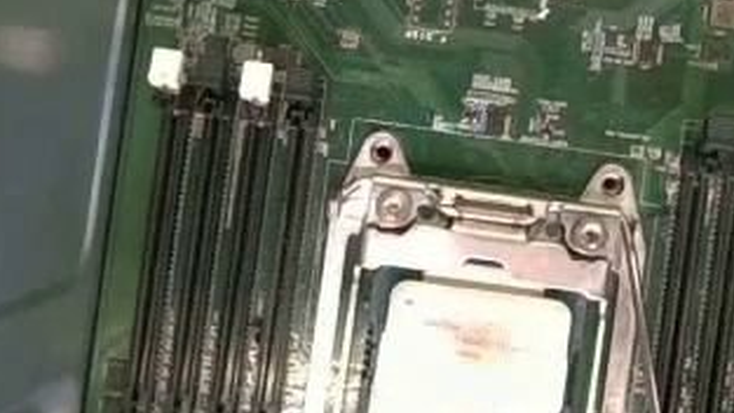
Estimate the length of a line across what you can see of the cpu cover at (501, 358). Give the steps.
True size ~ 7.5 cm
Edges: (316, 335), (628, 374)
Size in the image = sqrt((628 - 316)**2 + (374 - 335)**2) = 314 px
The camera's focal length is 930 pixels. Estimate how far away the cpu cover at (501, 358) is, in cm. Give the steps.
Distance = focal length * true size / size in the image = 930 * 7.5 / 314 = 22.2 cm
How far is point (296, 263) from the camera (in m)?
0.222
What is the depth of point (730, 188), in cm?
21.9
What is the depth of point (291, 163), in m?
0.221
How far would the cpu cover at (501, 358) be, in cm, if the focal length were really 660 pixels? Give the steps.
Distance = focal length * true size / size in the image = 660 * 7.5 / 314 = 15.8 cm
